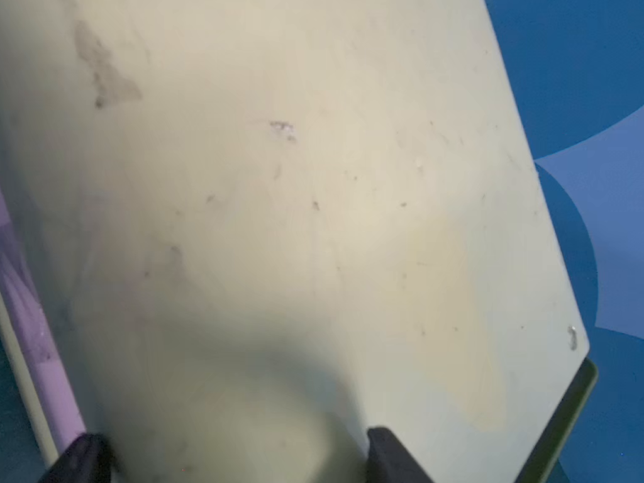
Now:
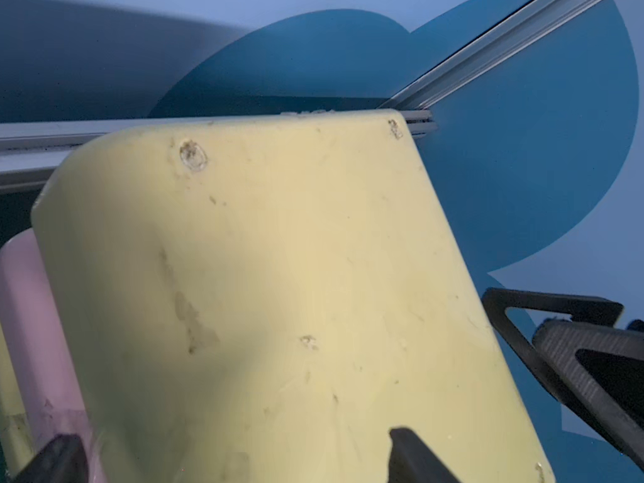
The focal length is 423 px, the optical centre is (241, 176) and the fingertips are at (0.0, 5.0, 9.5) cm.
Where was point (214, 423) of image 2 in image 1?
[132, 204]
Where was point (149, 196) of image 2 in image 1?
out of view
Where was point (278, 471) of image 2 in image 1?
[224, 276]
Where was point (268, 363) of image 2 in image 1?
[217, 142]
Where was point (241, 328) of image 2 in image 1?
[178, 88]
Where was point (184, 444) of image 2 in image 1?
[91, 228]
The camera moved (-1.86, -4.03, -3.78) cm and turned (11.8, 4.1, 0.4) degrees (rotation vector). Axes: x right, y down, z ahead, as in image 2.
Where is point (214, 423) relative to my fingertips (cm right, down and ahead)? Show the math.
Same point in image 1: (132, 204)
Lens distortion: small, but non-square pixels can throw off triangulation
Depth ≈ 11.3 cm
Right of the camera ≈ -0.7 cm
Down from the camera ≈ 6.2 cm
Offset = (right, down, depth) - fingertips = (-0.7, 6.2, 11.3) - (0.0, 5.0, 9.5) = (-0.7, 1.2, 1.8) cm
If I closed now, would that point be between the fingertips? no
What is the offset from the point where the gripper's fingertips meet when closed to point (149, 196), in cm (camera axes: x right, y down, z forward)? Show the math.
Same point in image 1: out of view, so can't triangulate
Depth ≈ 12.1 cm
Right of the camera = (x - centre x) · depth / focal length = (149 - 241) · 12.1 / 423 = -2.6 cm
Down from the camera = (y - centre y) · depth / focal length = (196 - 176) · 12.1 / 423 = 0.6 cm
Offset = (right, down, depth) - fingertips = (-2.6, 0.6, 12.1) - (0.0, 5.0, 9.5) = (-2.6, -4.4, 2.6) cm
If I closed now, would that point be between the fingertips? no
